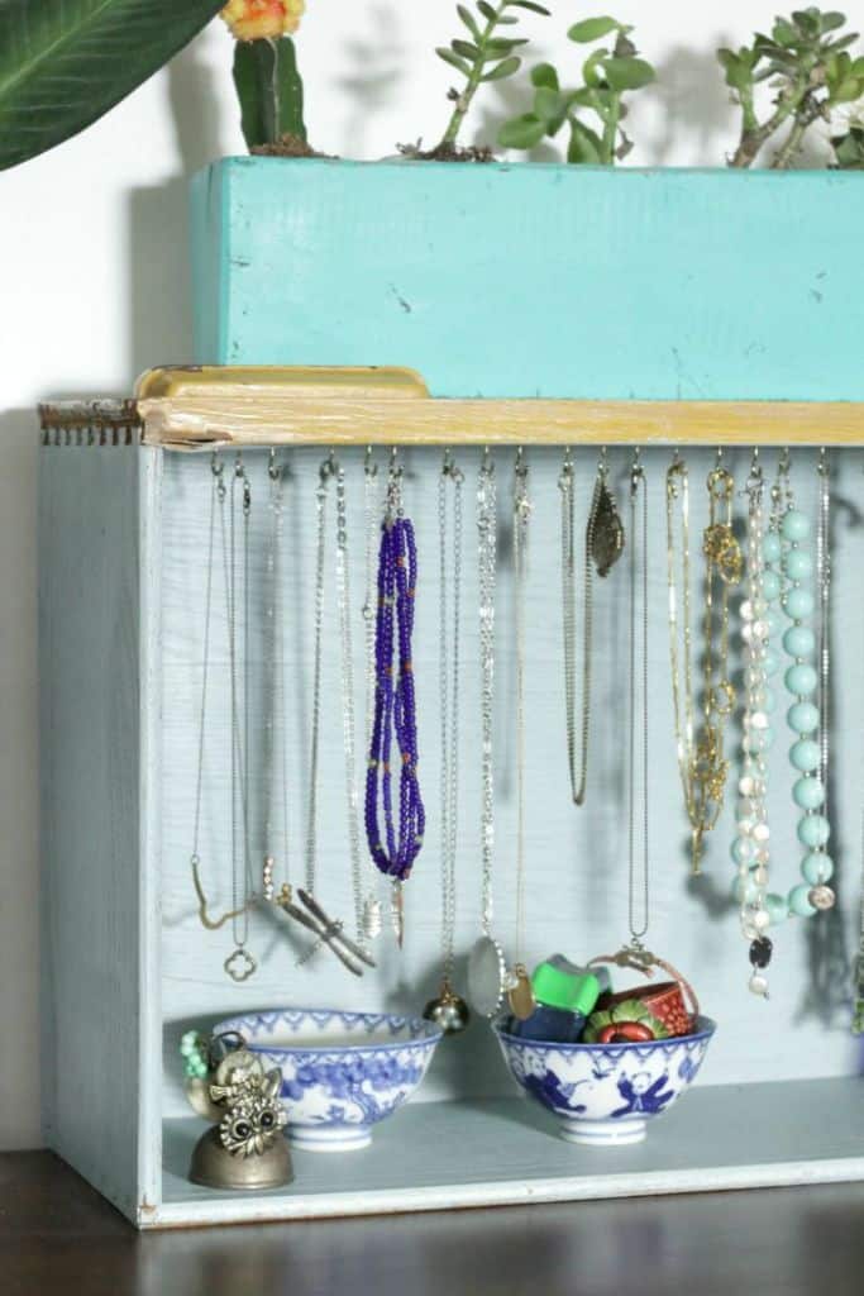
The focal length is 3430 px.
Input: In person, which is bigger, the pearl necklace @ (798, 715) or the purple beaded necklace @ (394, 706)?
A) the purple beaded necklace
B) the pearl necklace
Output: B)
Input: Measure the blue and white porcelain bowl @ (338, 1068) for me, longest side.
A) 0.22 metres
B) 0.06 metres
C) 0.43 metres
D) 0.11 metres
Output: D)
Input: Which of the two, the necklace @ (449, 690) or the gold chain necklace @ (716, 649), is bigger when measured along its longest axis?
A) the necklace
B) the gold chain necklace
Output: A)
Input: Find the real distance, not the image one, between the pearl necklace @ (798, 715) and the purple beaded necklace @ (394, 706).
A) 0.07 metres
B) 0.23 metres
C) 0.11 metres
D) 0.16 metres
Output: B)
